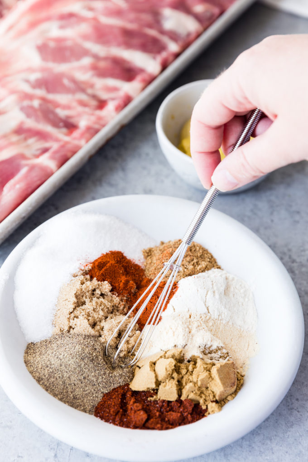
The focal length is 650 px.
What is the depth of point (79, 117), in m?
0.496
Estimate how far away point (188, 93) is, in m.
0.494
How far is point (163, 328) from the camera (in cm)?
37.3
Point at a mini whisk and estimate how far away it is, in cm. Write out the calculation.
Pixel: (172, 266)
Edge pixels: (113, 363), (259, 110)
Size in pixels = sqrt((259 - 113)^2 + (363 - 110)^2) = 292 px
Real size ≈ 17.1 cm
Depth = focal length * real size / size in pixels = 650 * 17.1 / 292 = 38.1 cm
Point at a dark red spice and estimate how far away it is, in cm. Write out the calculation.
Pixel: (146, 410)
Edge pixels: (97, 405), (203, 415)
Size in pixels = sqrt((203 - 97)^2 + (415 - 405)^2) = 106 px
Real size ≈ 5.7 cm
Depth = focal length * real size / size in pixels = 650 * 5.7 / 106 = 35.0 cm
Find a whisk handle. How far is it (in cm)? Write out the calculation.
Pixel: (214, 190)
Edge pixels: (185, 243), (258, 108)
Size in pixels = sqrt((258 - 185)^2 + (243 - 108)^2) = 153 px
Real size ≈ 8.7 cm
Depth = focal length * real size / size in pixels = 650 * 8.7 / 153 = 37.0 cm
